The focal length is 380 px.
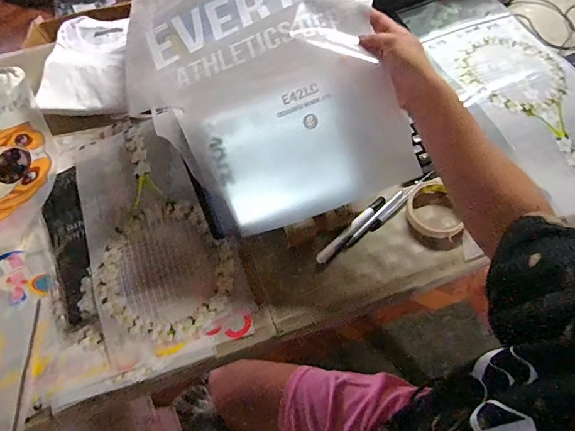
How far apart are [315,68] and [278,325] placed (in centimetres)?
33.5

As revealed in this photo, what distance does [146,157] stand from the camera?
62.3 centimetres

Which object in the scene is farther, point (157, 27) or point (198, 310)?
point (157, 27)

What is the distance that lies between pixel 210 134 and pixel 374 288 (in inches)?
11.79

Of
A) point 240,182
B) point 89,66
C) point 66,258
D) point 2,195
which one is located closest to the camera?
point 240,182

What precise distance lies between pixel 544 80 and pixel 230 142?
22.65 inches

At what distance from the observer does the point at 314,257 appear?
54.3cm

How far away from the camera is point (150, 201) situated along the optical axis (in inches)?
23.28

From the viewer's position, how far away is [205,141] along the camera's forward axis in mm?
489

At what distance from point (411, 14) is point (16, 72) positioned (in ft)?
2.657

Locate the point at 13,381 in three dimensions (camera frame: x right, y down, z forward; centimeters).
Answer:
(-33.8, 20.6, 49.2)

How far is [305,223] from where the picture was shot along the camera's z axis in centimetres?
52.8

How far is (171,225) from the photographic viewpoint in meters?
0.568

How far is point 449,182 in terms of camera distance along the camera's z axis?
17.91 inches

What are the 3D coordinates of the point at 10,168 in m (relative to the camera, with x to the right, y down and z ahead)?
(-0.464, -0.080, 0.668)

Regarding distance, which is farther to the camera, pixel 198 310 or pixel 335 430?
pixel 335 430

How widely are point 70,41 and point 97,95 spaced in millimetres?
190

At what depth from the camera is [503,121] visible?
625 mm

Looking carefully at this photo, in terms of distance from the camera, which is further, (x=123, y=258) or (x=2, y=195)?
(x=2, y=195)

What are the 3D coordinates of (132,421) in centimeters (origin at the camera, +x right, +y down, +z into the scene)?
(-22.0, 29.6, 56.2)

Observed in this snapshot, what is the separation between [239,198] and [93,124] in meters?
0.385

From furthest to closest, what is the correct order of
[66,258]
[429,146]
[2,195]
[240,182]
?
[2,195]
[66,258]
[240,182]
[429,146]

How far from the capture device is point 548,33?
0.769m
